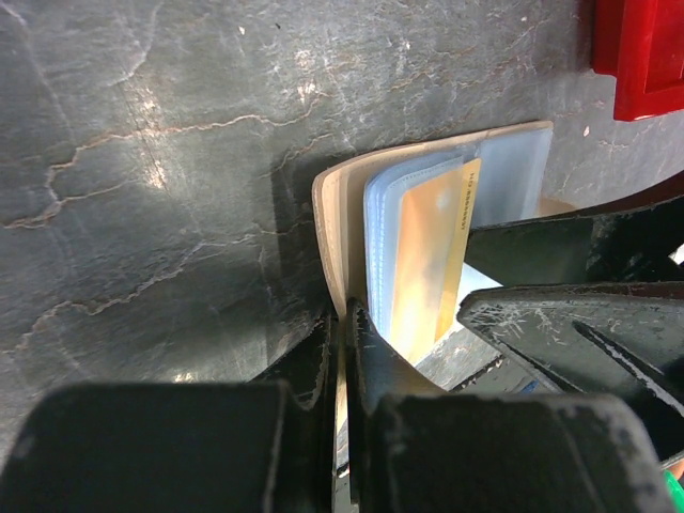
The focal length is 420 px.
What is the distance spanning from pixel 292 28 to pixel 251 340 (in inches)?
3.55

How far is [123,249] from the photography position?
0.10 metres

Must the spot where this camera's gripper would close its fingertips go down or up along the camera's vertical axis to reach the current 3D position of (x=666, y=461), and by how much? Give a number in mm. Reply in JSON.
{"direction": "down", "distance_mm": 45}

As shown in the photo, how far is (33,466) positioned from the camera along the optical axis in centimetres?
3.1

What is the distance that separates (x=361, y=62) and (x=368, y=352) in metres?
0.08

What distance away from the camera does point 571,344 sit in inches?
5.37

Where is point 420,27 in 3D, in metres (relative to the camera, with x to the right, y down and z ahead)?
(0.023, -0.074, 0.133)

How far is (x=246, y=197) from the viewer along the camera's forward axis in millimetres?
113

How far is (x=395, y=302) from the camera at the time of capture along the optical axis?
0.15m

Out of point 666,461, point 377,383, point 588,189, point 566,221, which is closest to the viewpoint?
point 377,383

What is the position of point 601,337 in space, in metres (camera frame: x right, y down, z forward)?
(0.081, 0.025, 0.133)

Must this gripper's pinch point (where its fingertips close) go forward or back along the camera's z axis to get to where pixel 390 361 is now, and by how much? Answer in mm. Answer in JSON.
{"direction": "back", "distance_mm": 57}

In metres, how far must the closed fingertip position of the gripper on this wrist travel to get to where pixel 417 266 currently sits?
0.03

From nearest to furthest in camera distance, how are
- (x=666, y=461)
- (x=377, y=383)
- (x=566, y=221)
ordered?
1. (x=377, y=383)
2. (x=666, y=461)
3. (x=566, y=221)

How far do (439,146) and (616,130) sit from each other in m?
0.20

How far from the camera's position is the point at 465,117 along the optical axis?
166 mm

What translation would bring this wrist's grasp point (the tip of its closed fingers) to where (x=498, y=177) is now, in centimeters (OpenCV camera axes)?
(7.0, -5.6, 4.0)

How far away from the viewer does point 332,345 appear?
0.10m

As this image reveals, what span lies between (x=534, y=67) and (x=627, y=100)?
5.1cm

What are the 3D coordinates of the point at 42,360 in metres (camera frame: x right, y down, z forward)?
(-0.069, 0.023, 0.094)

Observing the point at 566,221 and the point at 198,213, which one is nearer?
the point at 198,213

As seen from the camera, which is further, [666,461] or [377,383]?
[666,461]

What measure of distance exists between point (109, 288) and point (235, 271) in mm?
33

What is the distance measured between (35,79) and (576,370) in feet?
0.54

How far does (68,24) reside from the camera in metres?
0.08

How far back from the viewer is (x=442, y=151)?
0.16 meters

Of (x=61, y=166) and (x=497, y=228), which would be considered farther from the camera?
(x=497, y=228)
